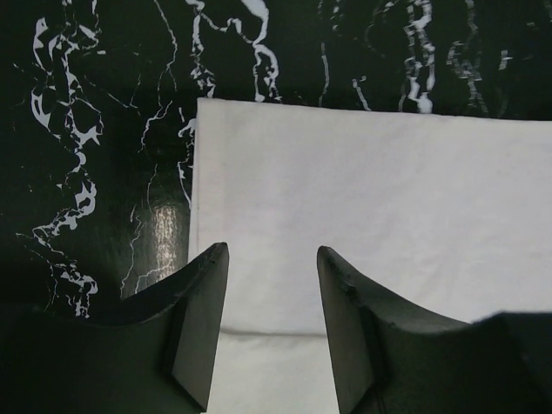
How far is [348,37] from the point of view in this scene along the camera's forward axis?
27.4cm

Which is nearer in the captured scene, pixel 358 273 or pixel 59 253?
pixel 358 273

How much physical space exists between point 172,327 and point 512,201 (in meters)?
0.34

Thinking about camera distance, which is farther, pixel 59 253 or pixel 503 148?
pixel 503 148

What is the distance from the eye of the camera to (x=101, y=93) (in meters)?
0.26

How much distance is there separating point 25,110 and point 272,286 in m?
0.24

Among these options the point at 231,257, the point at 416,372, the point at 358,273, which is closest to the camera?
the point at 416,372

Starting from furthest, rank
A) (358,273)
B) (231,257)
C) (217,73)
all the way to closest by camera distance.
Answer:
(231,257) > (217,73) > (358,273)

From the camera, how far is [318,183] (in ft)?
0.95

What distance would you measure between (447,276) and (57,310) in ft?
1.14

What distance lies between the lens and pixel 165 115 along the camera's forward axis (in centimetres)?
26.9

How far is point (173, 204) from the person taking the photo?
0.919 ft

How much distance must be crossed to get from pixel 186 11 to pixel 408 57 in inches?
7.17

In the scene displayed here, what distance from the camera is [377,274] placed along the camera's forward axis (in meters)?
0.31

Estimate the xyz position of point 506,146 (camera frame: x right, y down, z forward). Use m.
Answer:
(0.207, -0.054, 0.301)

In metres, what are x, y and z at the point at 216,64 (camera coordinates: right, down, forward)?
(-0.047, -0.112, 0.267)

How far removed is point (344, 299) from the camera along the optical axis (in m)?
0.10

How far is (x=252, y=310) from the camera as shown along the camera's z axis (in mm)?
300

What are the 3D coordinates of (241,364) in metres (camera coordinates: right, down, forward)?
(-0.031, 0.144, 0.307)

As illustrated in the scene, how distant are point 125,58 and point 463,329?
0.29 m

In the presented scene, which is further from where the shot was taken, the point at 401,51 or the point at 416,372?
the point at 401,51

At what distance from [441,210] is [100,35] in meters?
0.32

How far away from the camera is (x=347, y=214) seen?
295 millimetres
